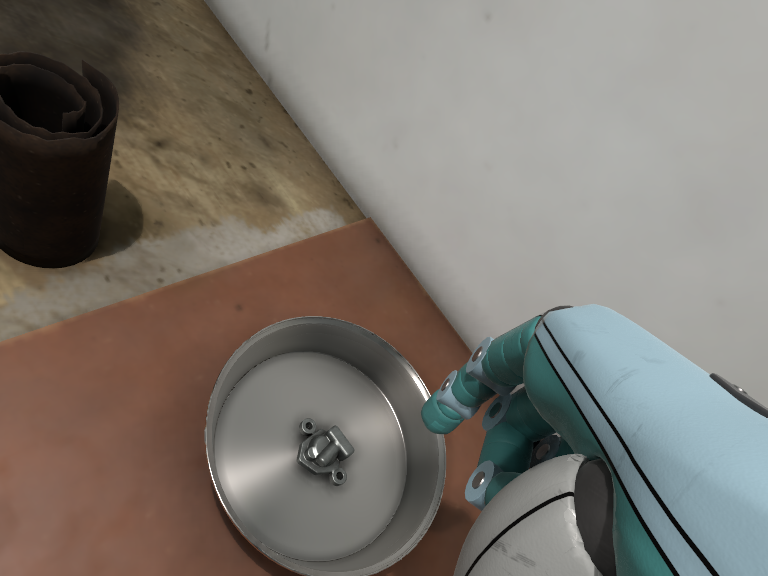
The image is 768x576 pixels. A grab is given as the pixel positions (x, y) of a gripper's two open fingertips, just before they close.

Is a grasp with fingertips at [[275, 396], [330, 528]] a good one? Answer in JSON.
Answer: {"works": false, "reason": "slips"}

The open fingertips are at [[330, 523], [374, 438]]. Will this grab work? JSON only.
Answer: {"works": false, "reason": "slips"}

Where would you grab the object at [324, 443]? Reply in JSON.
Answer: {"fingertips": [[304, 491], [335, 419]]}

